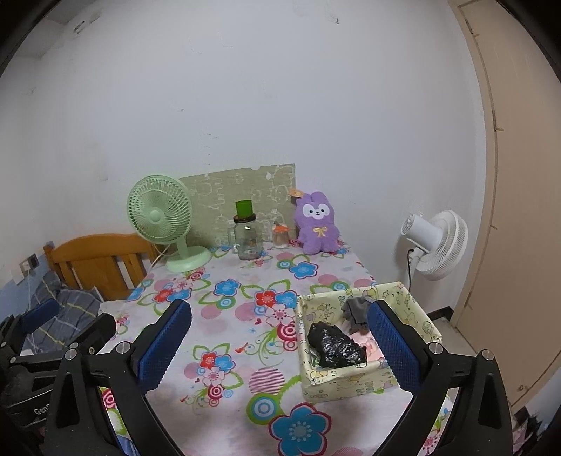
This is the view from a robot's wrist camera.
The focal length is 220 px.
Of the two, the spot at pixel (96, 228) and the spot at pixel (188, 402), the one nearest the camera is the spot at pixel (188, 402).
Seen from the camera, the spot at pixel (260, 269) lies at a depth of 0.633 m.
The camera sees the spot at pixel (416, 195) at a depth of 0.789 m.
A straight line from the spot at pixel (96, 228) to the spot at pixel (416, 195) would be 1.470 m long.
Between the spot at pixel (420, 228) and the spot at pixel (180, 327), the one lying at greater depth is the spot at pixel (420, 228).
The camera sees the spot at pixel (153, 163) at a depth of 0.687 m.
